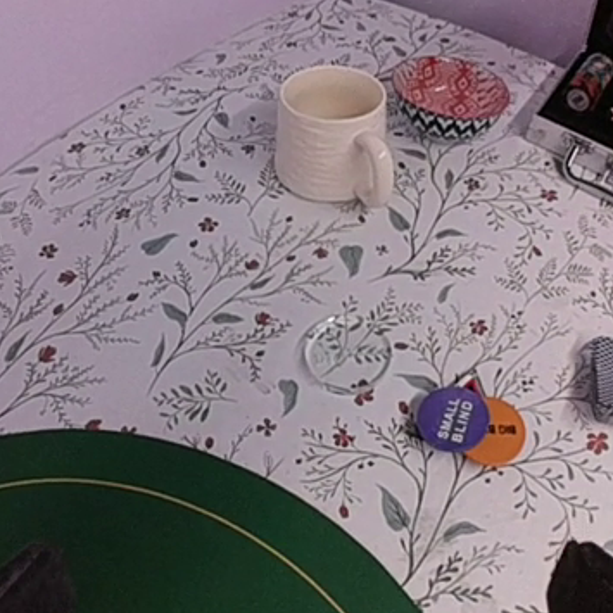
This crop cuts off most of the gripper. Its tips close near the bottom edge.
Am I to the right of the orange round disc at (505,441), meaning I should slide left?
No

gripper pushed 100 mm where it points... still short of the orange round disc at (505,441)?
Yes

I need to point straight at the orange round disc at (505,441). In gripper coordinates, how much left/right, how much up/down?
Right by 123 mm, down by 153 mm

